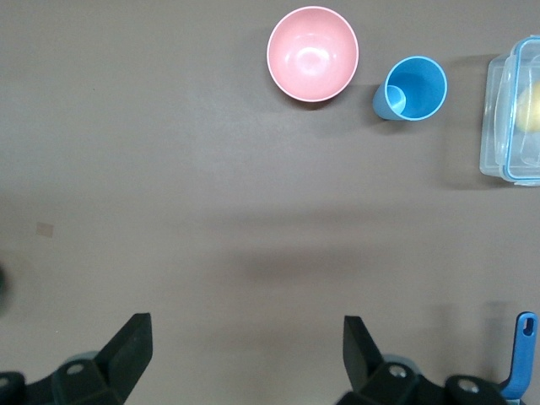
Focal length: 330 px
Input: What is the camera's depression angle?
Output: 83 degrees
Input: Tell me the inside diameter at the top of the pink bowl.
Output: 12.5 cm
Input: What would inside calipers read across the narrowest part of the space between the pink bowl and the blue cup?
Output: 3.9 cm
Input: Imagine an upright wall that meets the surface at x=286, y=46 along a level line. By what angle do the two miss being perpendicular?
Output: 39 degrees
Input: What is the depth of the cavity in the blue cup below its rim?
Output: 9.8 cm
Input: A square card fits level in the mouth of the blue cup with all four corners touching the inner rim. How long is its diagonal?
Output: 7.6 cm
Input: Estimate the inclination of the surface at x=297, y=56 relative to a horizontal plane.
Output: 16 degrees
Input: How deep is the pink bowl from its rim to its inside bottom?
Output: 3.7 cm
